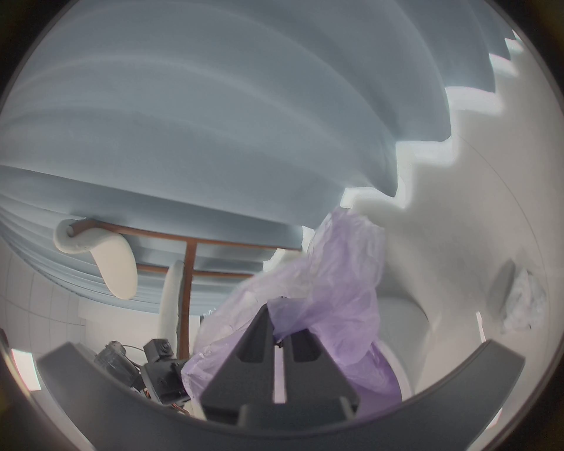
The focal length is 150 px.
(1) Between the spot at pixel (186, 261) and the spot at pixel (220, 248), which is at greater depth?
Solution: The spot at pixel (220, 248) is more distant.
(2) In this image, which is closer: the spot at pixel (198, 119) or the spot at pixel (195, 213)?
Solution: The spot at pixel (198, 119).
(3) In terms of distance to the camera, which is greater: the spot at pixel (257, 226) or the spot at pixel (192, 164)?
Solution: It would be the spot at pixel (257, 226).
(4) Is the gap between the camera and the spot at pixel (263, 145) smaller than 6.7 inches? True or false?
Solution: False
